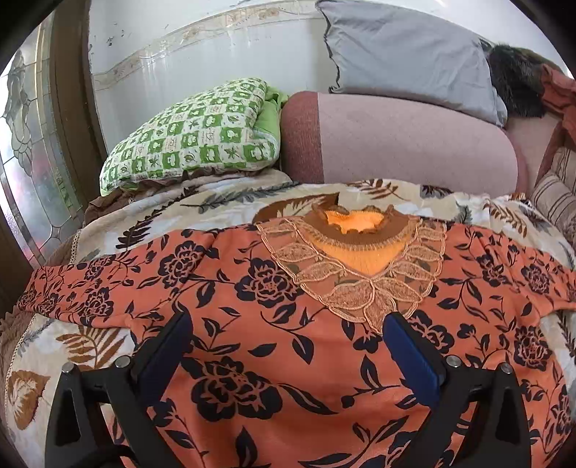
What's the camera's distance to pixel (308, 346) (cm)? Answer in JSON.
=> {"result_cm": 16.6}
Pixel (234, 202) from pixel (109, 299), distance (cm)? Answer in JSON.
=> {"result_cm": 25.3}
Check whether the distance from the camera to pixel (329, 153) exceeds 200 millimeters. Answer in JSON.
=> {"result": true}
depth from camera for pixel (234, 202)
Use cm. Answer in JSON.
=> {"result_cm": 37.3}
